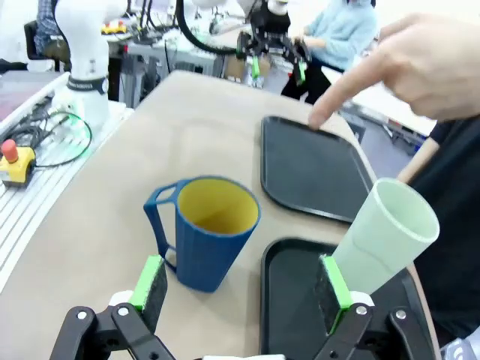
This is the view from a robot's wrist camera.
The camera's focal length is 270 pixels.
xyz of the blue mug relative to the camera, in inches, axes x right, y up, z forward. (-1.0, -1.1, 11.5)
